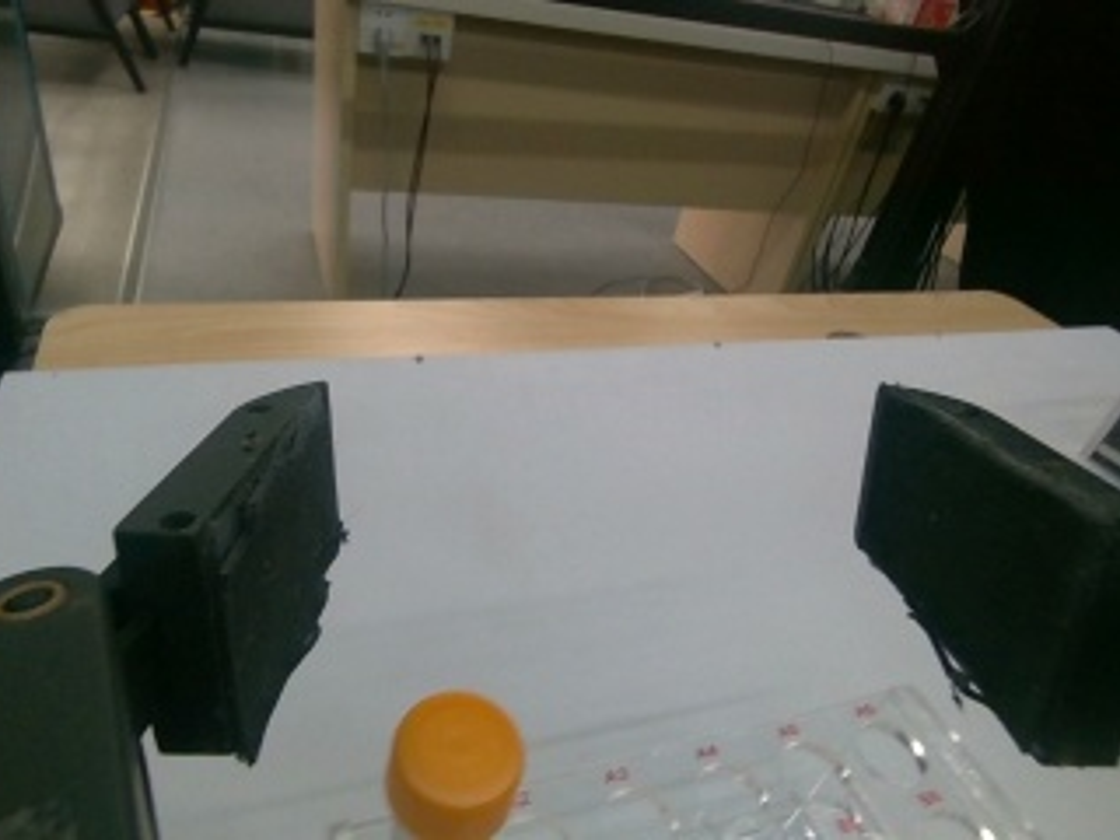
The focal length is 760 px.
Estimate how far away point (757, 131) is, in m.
1.679
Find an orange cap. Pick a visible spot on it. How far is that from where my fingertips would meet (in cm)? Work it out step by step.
Where the fingertips would meet: pixel (588, 433), depth ≈ 11.2 cm
Orange cap: pixel (456, 761), depth ≈ 11.5 cm
Forward = object depth − fingertip depth = 11.5 − 11.2 = 0.3 cm
Right of the fingertips ≈ -1.9 cm
Down from the fingertips ≈ 5.0 cm
Distance = √(forward² + right² + down²) = √(0.3² + (-1.9)² + 5.0²) = 5.4 cm
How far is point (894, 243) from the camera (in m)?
1.521
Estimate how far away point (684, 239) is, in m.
2.447
